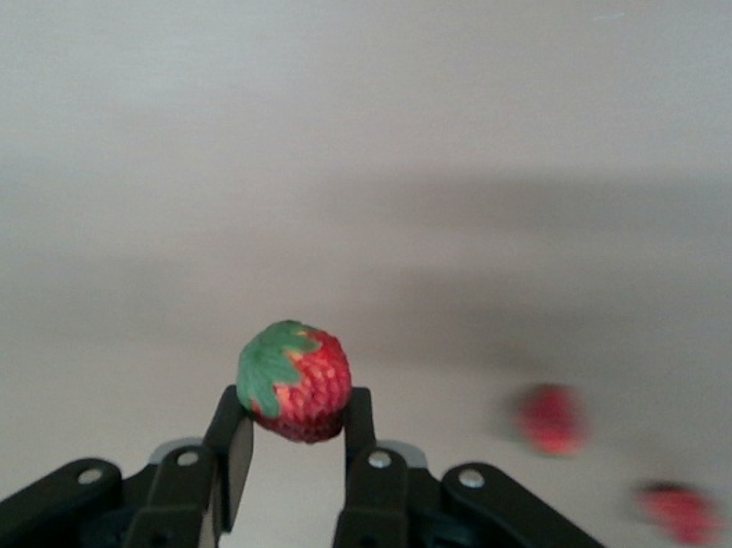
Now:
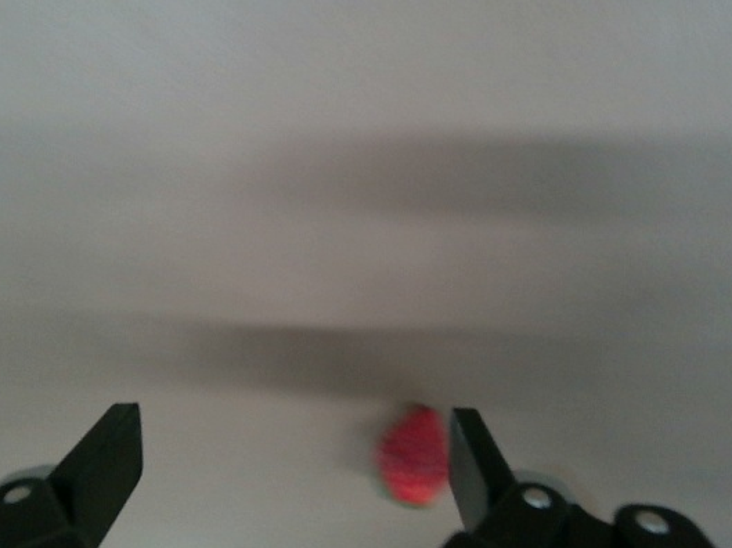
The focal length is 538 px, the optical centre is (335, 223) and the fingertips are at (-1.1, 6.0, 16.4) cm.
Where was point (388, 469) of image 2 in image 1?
[530, 427]
